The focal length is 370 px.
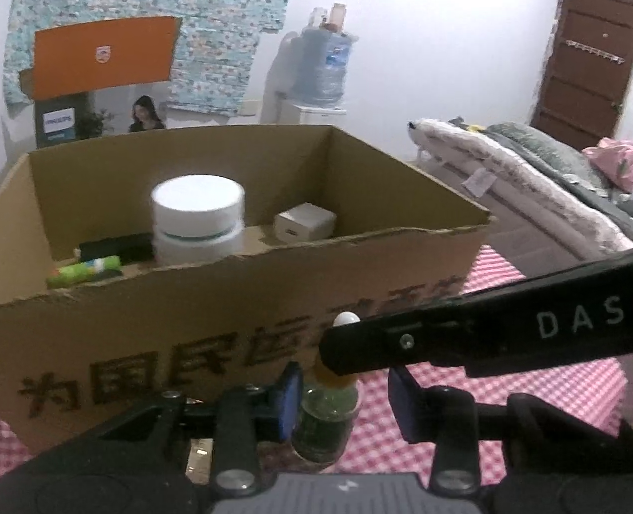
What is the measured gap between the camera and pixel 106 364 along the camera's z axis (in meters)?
0.144

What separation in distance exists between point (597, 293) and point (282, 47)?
2.025 metres

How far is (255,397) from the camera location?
0.335ft

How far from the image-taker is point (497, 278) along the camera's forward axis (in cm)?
39.0

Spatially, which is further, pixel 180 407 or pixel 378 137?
pixel 378 137

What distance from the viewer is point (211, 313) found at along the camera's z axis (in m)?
0.159

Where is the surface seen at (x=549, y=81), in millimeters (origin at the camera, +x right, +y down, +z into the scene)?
(1960, -1570, 2507)

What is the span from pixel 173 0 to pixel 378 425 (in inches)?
74.07

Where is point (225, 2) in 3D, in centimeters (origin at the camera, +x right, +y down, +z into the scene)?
(-46.7, -123.7, 146.7)

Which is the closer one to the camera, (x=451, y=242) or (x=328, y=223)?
(x=451, y=242)

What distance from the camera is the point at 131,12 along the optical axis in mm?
1289

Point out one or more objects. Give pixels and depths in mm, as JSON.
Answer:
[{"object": "green tube", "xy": [86, 270], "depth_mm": 279}, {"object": "bed", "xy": [543, 188], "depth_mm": 594}, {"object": "small green dropper bottle", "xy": [326, 418], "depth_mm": 148}, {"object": "cardboard box", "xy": [223, 313], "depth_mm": 163}]

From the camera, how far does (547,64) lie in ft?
8.123

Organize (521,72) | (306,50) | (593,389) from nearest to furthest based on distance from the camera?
(593,389), (306,50), (521,72)

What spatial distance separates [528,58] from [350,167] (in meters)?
3.058

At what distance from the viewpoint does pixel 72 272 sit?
10.75 inches

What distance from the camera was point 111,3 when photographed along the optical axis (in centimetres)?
121.2

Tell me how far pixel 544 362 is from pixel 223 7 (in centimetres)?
194.9
